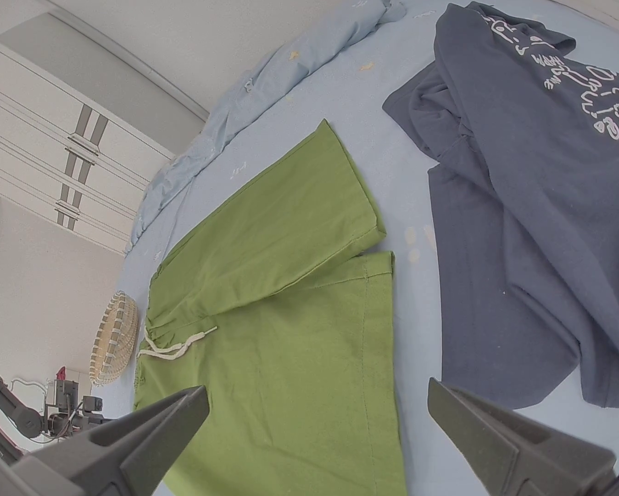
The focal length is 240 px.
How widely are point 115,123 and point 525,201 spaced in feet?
5.536

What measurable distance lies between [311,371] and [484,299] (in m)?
0.140

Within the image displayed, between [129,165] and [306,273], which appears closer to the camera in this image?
[306,273]

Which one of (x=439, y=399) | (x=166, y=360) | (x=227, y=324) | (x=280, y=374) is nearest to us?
(x=439, y=399)

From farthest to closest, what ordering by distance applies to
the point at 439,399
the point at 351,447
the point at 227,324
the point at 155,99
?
the point at 155,99, the point at 227,324, the point at 351,447, the point at 439,399

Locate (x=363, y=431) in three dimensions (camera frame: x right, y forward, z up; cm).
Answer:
(3.6, 12.9, -12.1)

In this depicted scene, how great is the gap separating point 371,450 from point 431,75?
391 mm

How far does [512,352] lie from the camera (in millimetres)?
104

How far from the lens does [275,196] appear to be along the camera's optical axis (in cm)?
33.2

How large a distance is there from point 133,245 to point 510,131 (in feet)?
4.867

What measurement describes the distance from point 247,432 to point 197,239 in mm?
318

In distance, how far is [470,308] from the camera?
13.2 centimetres

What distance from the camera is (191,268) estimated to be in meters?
0.371

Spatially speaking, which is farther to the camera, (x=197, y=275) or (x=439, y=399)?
(x=197, y=275)

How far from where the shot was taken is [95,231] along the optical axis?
174.2cm

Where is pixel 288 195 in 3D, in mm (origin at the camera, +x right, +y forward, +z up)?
(-28, 316, 70)

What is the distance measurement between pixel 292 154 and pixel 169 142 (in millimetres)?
1327

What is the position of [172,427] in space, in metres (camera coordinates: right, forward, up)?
(-0.044, 0.056, -0.055)

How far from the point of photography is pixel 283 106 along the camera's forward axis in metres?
0.535

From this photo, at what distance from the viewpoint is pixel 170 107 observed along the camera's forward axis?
136.2 centimetres

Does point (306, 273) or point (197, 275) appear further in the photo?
point (197, 275)

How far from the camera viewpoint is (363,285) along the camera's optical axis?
6.97 inches

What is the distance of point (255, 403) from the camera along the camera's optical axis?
19.8 cm
